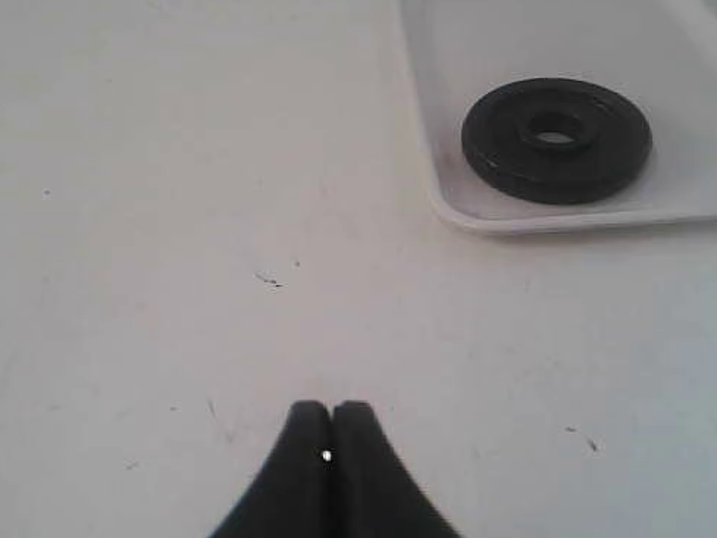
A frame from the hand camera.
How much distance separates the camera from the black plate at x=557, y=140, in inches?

15.0

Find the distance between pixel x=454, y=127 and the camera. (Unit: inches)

15.8

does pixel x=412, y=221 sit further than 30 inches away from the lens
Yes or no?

no

